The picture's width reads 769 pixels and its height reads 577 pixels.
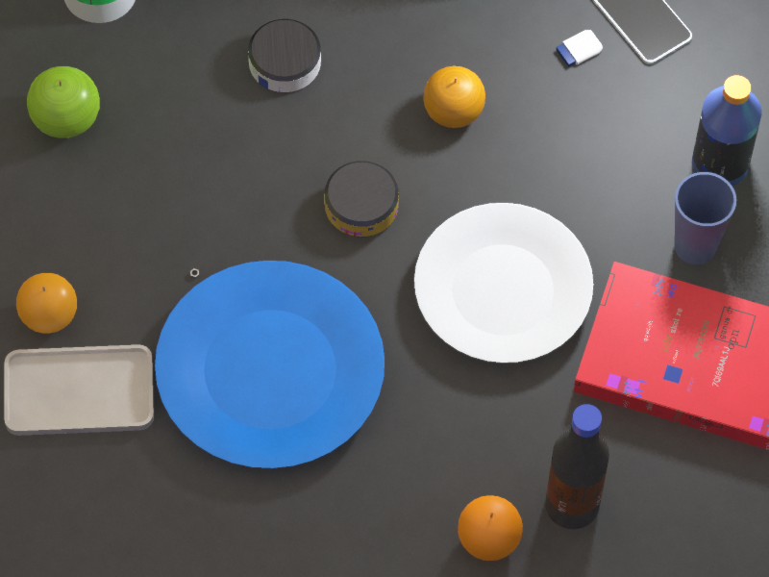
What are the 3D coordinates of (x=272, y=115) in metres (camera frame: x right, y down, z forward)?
(-0.131, -0.202, 3.615)

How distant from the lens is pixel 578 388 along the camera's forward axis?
344.8 cm

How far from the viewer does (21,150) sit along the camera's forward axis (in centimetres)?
359.0

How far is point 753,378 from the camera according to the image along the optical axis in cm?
343.5

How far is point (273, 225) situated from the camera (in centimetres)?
355.0

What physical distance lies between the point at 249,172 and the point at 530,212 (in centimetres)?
33.0

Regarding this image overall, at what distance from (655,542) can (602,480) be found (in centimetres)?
12.9

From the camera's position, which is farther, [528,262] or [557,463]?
[528,262]

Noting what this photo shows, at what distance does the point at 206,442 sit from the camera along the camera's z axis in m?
3.406

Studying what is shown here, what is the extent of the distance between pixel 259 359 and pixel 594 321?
14.92 inches

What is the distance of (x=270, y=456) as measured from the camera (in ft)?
11.162

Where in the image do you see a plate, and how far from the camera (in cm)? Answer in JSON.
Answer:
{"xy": [504, 282], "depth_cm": 351.6}

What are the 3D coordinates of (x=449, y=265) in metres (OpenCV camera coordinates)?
(0.074, -0.026, 3.521)

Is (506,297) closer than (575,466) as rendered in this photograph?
No

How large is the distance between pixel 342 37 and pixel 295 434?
52.0cm

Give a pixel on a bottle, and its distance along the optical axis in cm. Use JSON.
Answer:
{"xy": [728, 131], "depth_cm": 346.9}

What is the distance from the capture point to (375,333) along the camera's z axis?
11.374ft

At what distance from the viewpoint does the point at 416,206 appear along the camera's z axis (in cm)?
356.4
